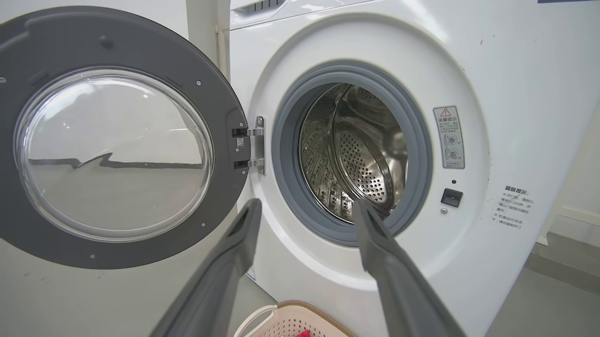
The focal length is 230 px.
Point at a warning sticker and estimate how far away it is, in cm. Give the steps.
Position in the image: (449, 137)
Opposite edges: (445, 107), (455, 168)
Size in pixels = sqrt((455 - 445)**2 + (168 - 107)**2) = 62 px
Real size ~ 7.9 cm
Depth = focal length * real size / size in pixels = 230 * 7.9 / 62 = 29.3 cm
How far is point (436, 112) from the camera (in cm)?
28.8
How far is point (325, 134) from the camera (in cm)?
70.1
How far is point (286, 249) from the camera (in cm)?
53.5
